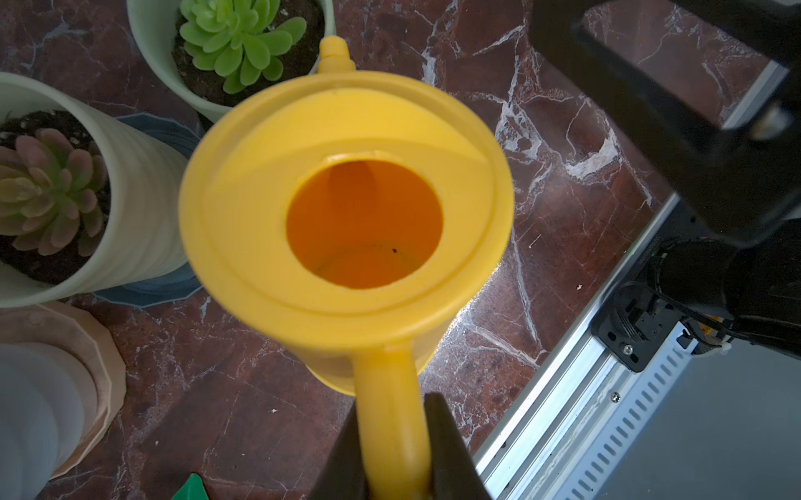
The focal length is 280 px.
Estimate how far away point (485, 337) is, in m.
0.276
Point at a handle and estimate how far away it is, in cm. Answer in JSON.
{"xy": [393, 429], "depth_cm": 5.5}
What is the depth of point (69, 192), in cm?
15.0
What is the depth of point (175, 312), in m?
0.237
